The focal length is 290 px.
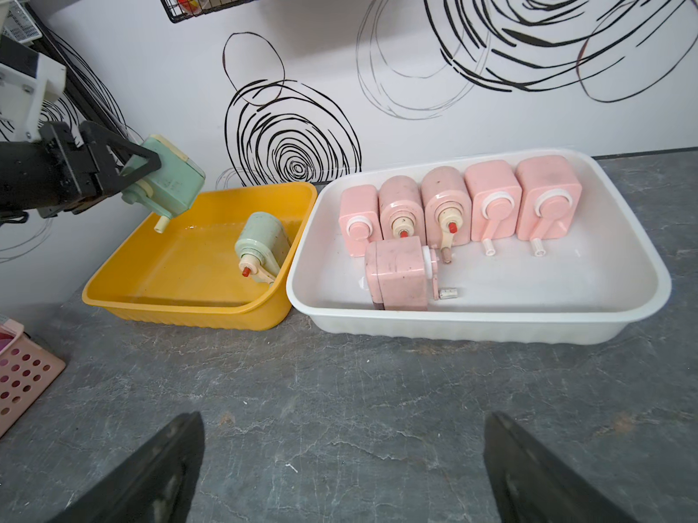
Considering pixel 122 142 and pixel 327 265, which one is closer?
pixel 122 142

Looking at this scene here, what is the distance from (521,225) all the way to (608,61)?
0.266 meters

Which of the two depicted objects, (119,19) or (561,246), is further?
(119,19)

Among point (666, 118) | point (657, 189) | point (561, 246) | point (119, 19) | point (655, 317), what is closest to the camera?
point (655, 317)

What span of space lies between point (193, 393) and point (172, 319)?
10.4 centimetres

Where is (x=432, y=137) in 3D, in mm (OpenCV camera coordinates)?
(153, -211, 538)

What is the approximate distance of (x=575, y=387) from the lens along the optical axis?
27.2 centimetres

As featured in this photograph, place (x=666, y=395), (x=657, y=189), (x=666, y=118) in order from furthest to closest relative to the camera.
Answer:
(x=666, y=118) → (x=657, y=189) → (x=666, y=395)

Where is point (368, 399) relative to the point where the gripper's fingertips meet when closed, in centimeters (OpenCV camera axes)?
(2.2, 8.5, 21.3)

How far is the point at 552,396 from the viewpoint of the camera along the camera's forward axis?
0.271 metres

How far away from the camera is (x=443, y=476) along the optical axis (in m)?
0.253

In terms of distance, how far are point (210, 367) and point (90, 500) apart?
1.177ft

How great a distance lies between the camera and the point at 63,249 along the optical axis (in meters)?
0.618

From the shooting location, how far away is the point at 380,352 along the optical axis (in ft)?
1.113

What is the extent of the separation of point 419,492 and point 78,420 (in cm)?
43.7

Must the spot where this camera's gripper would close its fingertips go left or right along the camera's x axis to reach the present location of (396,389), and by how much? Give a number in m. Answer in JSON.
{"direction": "right", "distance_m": 0.051}

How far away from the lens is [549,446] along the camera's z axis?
0.249 m

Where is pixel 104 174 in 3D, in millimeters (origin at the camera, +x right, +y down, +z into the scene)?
(-241, -80, 281)

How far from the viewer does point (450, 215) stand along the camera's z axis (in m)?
0.345

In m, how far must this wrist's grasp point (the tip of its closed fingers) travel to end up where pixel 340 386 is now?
0.243

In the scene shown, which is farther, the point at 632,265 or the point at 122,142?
the point at 122,142

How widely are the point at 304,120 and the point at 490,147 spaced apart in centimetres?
35.1

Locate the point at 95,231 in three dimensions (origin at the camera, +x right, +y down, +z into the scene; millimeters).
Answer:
(-599, -67, 673)

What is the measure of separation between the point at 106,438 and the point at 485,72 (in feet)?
2.311

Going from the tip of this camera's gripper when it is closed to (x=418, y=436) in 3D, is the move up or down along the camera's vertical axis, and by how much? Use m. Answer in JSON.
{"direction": "down", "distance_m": 0.103}

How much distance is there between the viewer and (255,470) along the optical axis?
0.290 metres

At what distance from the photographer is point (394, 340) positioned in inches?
13.62
